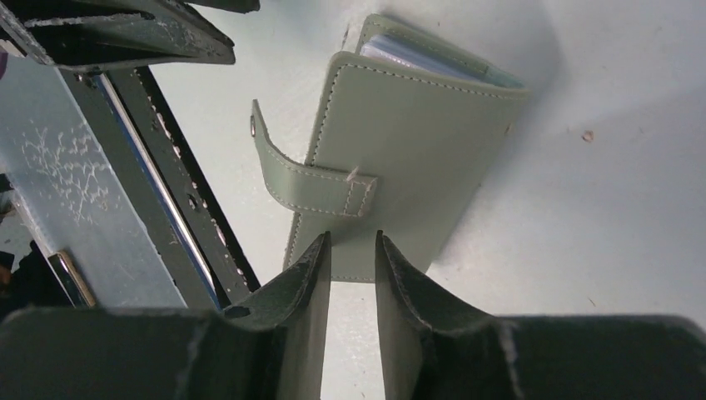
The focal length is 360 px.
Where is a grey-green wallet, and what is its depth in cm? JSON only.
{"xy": [413, 127], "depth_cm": 11.9}
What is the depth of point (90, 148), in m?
0.37
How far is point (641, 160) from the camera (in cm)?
12.9
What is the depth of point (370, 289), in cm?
22.8
